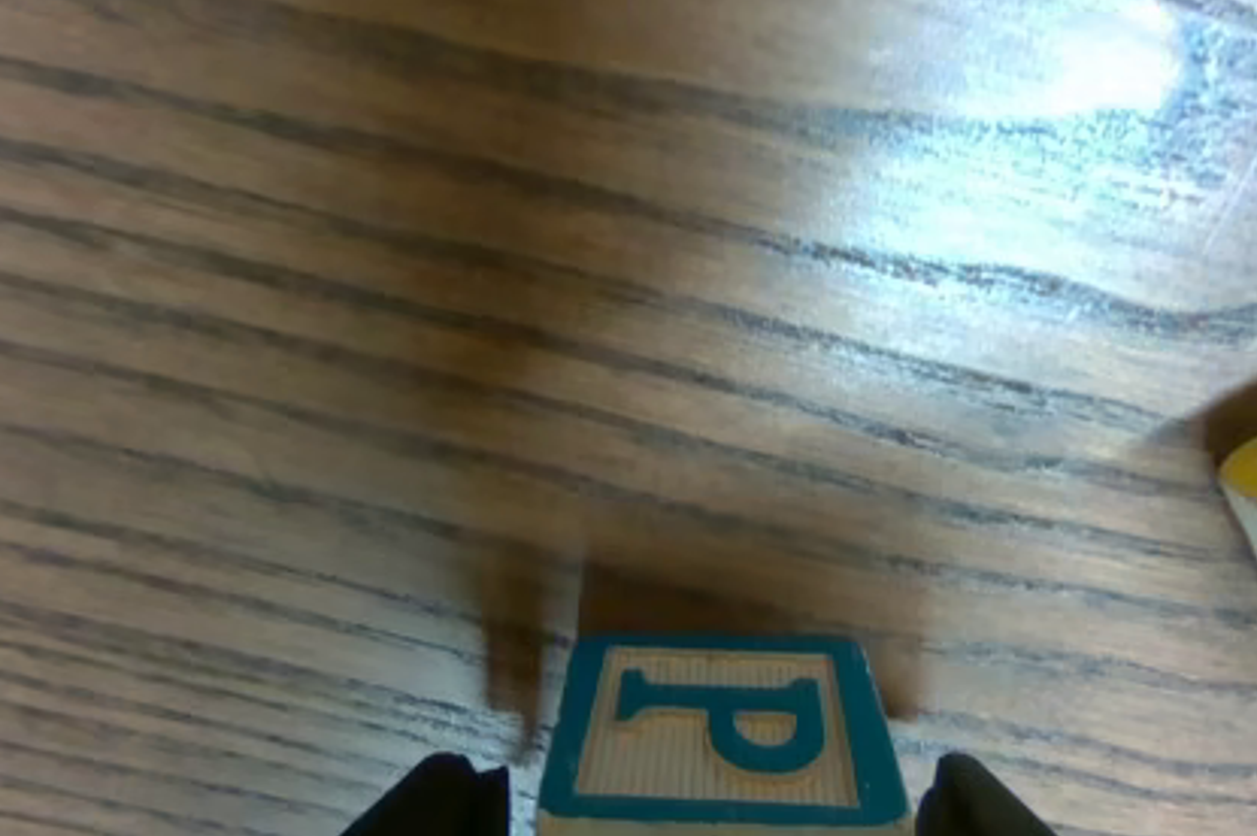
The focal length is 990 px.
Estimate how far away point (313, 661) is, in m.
0.10
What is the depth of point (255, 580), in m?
0.10
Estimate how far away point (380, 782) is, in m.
0.11
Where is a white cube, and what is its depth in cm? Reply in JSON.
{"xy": [725, 813], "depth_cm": 7.8}
